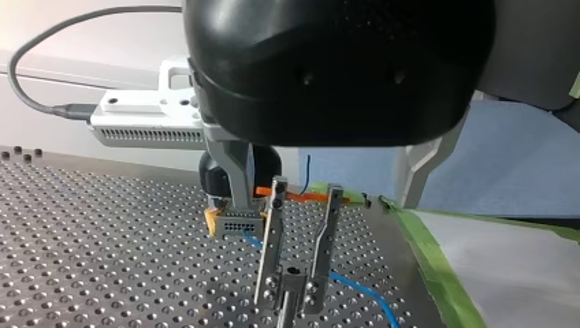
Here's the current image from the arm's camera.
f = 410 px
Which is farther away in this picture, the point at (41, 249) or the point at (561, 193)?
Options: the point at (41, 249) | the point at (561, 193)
the point at (561, 193)
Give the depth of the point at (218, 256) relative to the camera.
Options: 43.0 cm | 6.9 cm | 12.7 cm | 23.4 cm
43.0 cm
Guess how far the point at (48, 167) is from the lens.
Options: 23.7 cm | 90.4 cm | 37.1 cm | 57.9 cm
57.9 cm
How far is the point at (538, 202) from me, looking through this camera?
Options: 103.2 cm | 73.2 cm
73.2 cm
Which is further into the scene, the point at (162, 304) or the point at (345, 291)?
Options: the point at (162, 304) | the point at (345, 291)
the point at (345, 291)
